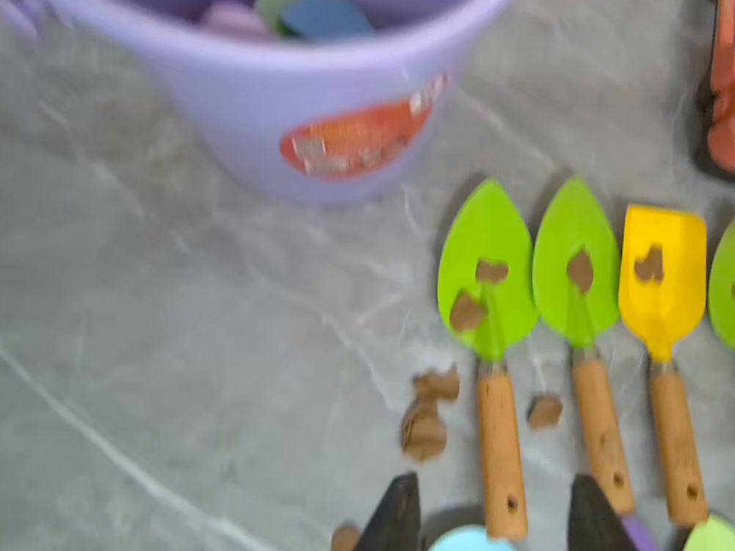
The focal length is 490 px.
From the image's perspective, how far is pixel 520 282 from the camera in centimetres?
31.8

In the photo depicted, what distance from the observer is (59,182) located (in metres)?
0.341

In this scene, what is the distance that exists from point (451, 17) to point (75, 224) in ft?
0.858

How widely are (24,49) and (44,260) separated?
13.4cm

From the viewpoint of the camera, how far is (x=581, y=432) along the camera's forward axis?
0.300 meters

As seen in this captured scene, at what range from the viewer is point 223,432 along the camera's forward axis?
0.306 metres

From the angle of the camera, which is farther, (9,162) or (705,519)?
(9,162)

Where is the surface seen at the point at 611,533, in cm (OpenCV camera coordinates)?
(3.8, 3.8, 7.4)

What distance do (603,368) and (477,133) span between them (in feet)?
0.583

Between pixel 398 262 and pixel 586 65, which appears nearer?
pixel 398 262

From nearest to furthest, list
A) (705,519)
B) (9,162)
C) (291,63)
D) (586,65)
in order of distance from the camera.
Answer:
(291,63) < (705,519) < (9,162) < (586,65)

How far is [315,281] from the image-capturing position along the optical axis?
0.325 meters

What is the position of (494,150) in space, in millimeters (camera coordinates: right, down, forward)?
(94, -86, 347)

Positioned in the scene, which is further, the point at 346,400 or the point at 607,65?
the point at 607,65

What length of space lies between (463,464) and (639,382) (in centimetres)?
12.9

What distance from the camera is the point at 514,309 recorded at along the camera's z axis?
31.5 centimetres

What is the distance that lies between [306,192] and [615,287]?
21.2 centimetres

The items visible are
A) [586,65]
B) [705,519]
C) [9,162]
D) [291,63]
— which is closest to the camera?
[291,63]

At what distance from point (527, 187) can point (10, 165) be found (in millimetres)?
315

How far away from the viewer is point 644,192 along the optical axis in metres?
0.339

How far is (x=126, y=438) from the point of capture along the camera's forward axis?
0.307 metres

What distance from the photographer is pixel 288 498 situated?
0.297 m

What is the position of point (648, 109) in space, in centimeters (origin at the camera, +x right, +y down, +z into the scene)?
(23.0, -12.7, 35.7)
